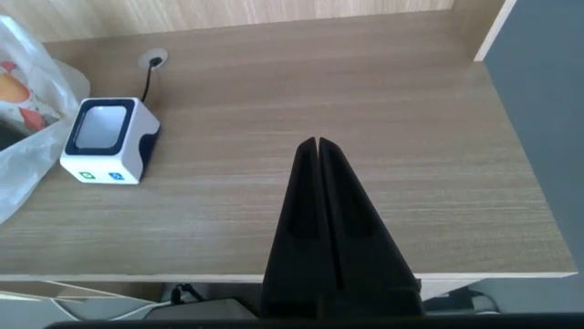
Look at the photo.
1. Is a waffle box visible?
nope
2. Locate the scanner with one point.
(100, 142)
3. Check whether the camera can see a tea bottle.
nope
